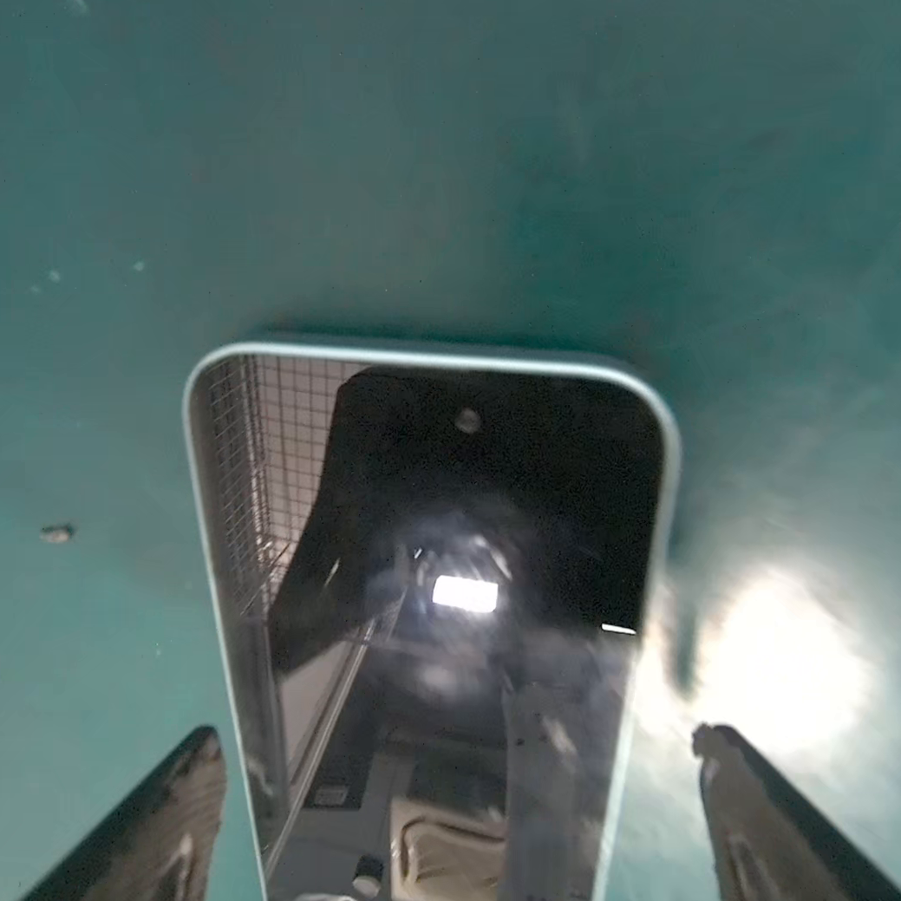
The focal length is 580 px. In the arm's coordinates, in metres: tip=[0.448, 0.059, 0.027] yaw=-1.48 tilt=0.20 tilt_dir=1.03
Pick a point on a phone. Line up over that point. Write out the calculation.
Phone: at (428, 564)
Going straight down, the gripper lands at: (467, 695)
Offset right in the image ≈ -0.007 m
Offset up in the image ≈ 0.026 m
Image right, in the arm's axes = (cos(yaw), sin(yaw)) = (cos(-1.48), sin(-1.48)) = (0.091, -0.996)
Image up, in the arm's axes = (-sin(yaw), cos(yaw)) = (0.996, 0.091)
Move = offset right * image right + offset up * image up = -0.007 * (0.091, -0.996) + 0.026 * (0.996, 0.091) = (0.025, 0.009) m
New position = tip + move = (0.448, 0.059) + (0.025, 0.009) = (0.473, 0.068) m
Distance to move = sqrt(0.025^2 + 0.009^2) = 0.027 m
Already lined up (within 0.02 m)? 0.027 >= 0.02, so no
